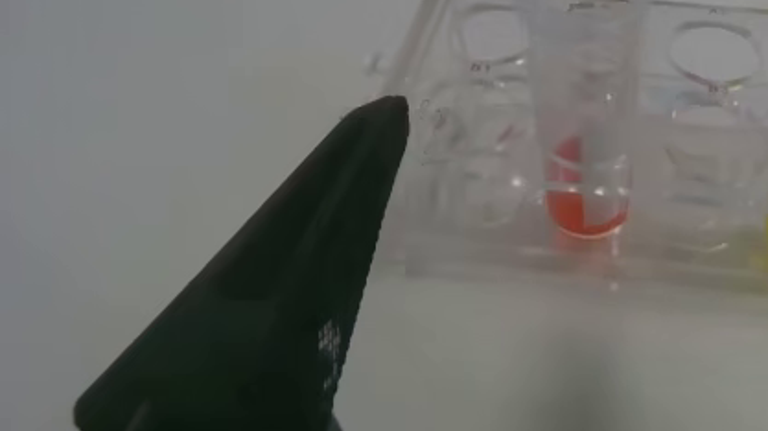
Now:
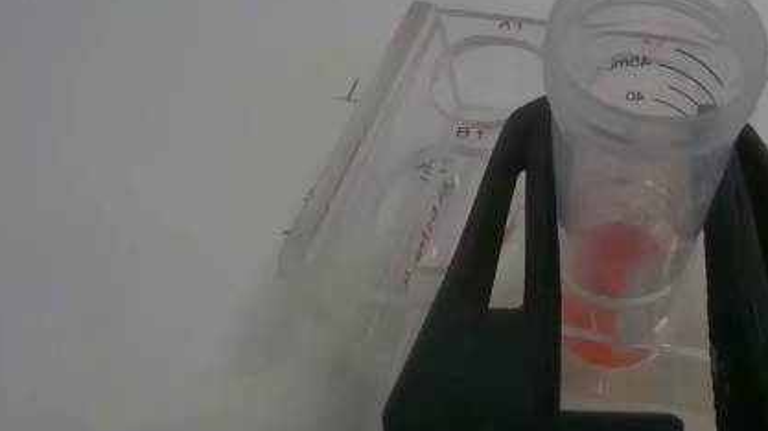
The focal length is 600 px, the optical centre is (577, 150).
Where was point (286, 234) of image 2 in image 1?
hidden
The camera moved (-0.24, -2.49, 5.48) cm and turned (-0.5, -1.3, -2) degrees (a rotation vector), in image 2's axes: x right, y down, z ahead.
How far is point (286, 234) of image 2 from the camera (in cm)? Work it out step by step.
Same point in image 1: hidden, so can't triangulate
Estimated depth ≈ 19.4 cm
